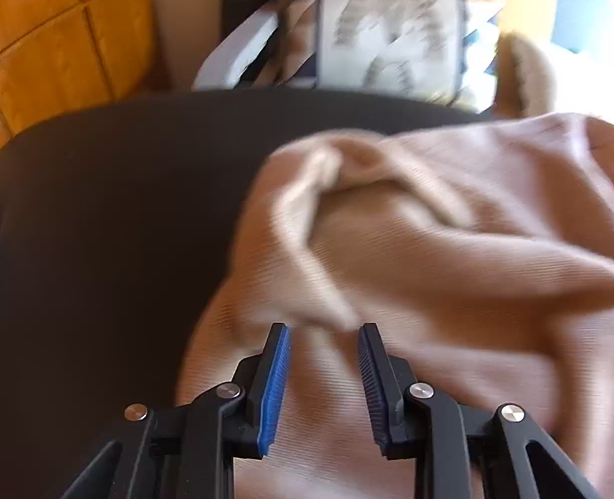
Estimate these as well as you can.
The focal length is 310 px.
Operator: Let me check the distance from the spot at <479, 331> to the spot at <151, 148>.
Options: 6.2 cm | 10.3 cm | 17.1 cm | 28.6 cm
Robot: 28.6 cm
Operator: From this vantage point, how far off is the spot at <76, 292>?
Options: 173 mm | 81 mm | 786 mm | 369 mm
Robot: 173 mm
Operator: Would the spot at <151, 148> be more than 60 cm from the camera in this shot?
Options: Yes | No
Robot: No
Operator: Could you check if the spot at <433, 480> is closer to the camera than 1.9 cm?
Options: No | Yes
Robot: No
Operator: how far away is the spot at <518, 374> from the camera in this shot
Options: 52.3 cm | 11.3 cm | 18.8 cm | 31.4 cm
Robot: 11.3 cm
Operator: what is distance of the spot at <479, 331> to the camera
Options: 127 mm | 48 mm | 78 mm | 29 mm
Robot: 127 mm
